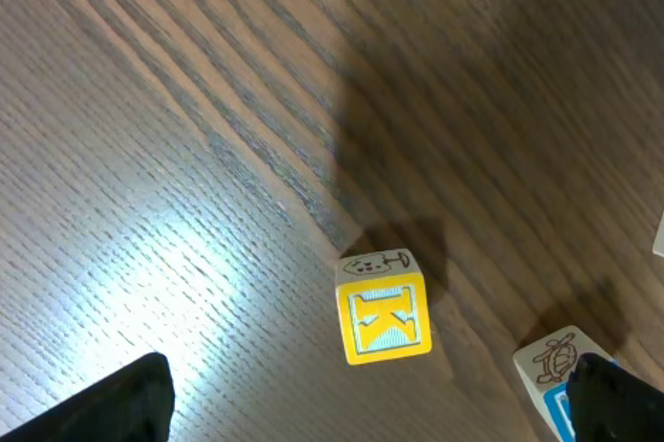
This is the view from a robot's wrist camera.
(1) To shift the view from the white cube seen at (545, 360) toward the wooden cube seen at (381, 294), should the camera pan right or left?
Solution: left
(2) If a hook dragged the white cube seen at (545, 360) horizontally until it lined up with the picture's centre, would it move right or left?
Solution: left
